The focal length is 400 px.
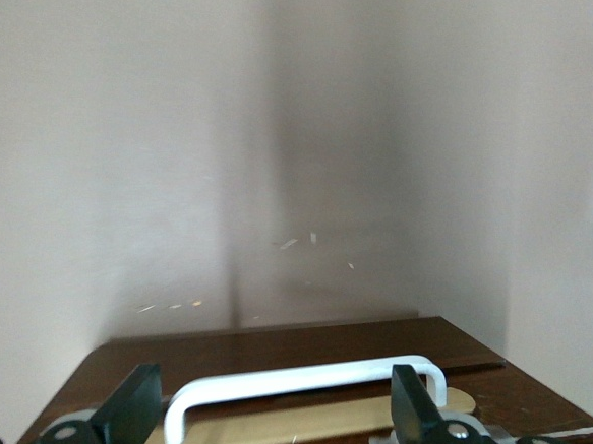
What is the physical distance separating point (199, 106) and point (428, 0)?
23.8 centimetres

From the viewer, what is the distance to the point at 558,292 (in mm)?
434

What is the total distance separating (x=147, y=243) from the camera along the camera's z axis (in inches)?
13.82

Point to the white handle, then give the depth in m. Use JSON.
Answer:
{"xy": [298, 388], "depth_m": 0.229}

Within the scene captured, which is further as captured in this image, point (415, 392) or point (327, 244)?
point (327, 244)

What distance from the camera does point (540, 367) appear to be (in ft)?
1.446

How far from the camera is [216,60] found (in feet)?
1.129

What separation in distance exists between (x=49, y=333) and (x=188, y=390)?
203mm

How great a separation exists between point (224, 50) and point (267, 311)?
24.0cm

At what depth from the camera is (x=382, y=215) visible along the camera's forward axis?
1.274 feet

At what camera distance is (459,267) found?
1.343 feet

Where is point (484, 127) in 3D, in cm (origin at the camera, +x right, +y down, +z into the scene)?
(19.1, -9.6, 39.7)

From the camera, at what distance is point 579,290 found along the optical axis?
43.8 centimetres

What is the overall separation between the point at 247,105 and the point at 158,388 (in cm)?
26.3

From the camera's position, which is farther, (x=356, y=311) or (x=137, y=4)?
(x=356, y=311)

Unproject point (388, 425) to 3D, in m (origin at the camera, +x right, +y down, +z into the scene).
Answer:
(0.051, 0.114, 0.218)

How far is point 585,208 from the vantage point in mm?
428

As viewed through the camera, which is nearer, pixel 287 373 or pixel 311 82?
pixel 287 373
